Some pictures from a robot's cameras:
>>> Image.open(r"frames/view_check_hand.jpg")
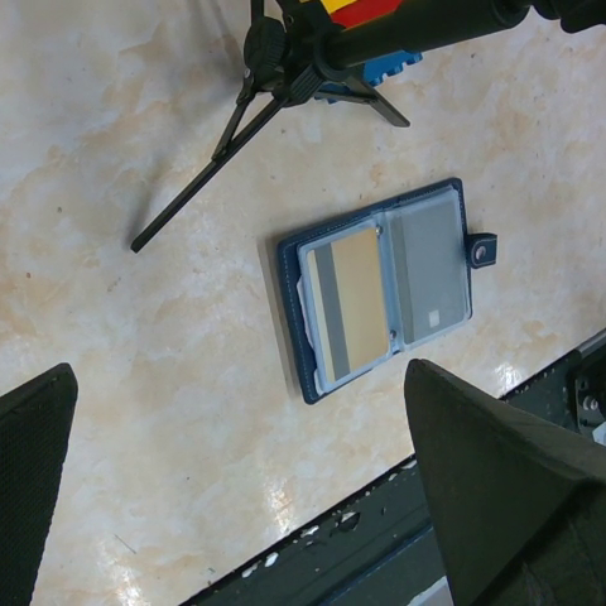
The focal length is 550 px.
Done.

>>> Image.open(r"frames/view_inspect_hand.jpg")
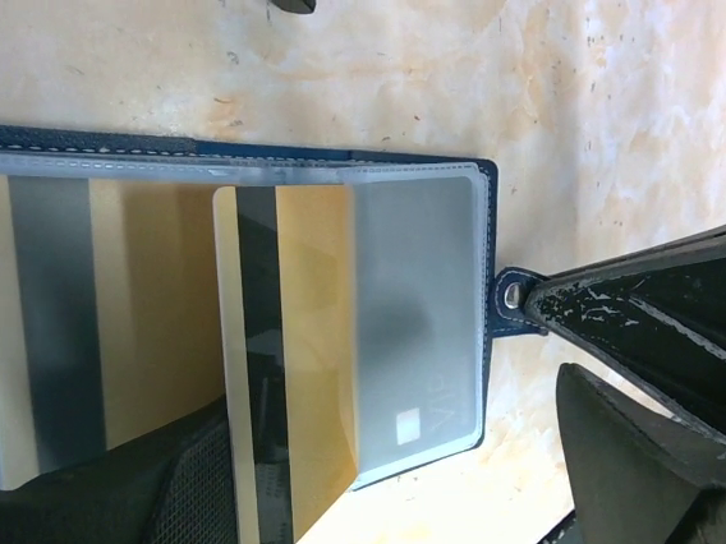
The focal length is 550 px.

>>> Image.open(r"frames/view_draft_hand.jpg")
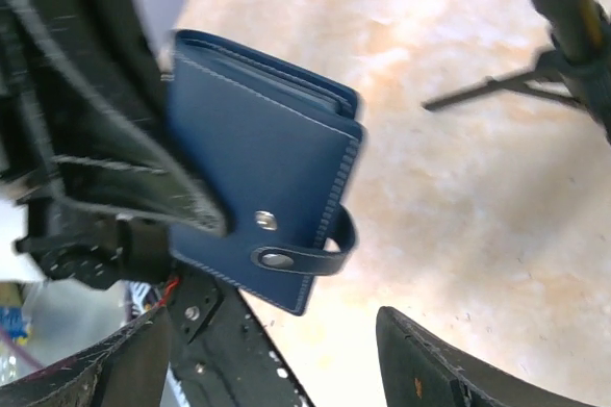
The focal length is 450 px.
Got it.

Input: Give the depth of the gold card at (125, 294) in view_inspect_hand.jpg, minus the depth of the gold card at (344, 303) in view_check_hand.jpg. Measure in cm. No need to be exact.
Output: -22 cm
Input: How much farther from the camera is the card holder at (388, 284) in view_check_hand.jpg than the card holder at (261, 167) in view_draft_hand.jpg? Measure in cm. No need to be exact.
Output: 18 cm
